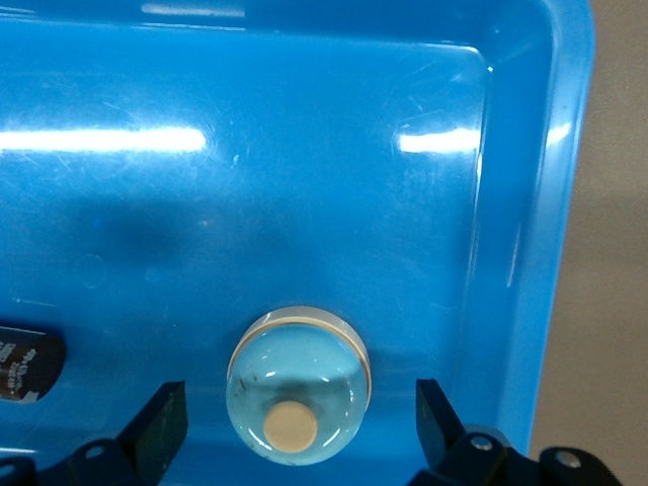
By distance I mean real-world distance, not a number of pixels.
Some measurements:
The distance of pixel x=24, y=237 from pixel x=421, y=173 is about 0.183 metres.
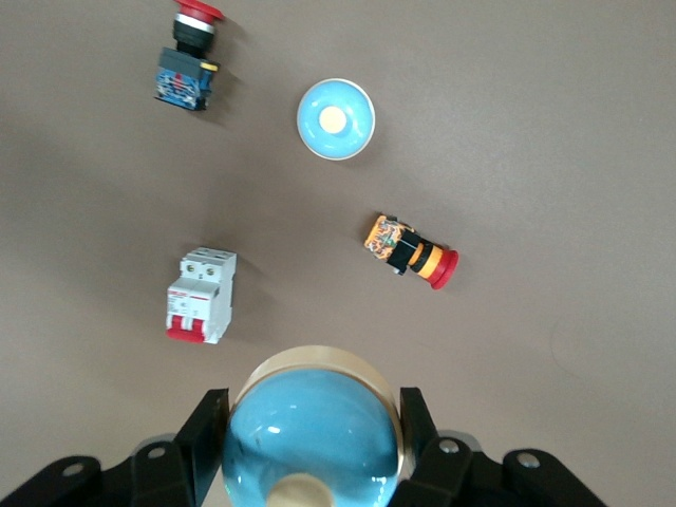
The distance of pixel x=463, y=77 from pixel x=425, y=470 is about 0.308 metres.
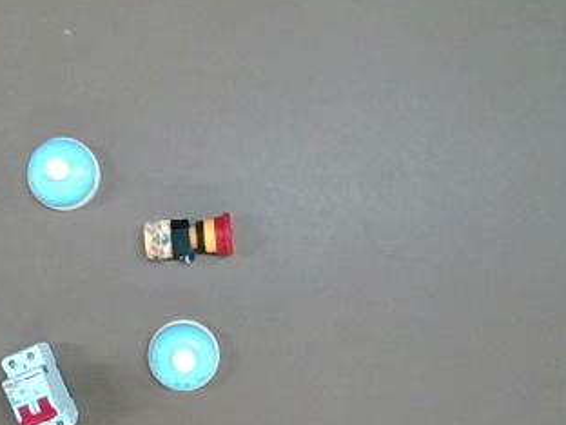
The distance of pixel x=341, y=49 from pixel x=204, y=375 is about 0.315 metres.
